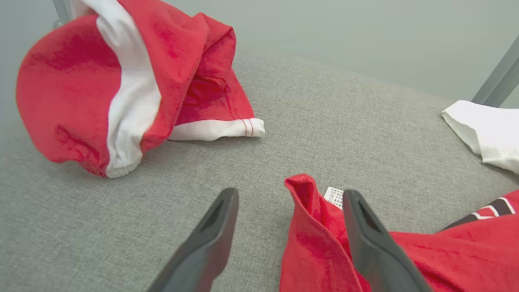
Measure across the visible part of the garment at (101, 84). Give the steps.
True size: about 16.1 cm
Opposite edges: (18, 108), (234, 47)
Size in the image = sqrt((234 - 18)^2 + (108 - 47)^2) = 224 px
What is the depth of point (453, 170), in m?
0.24
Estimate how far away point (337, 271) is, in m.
0.13
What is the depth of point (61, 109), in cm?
16.2
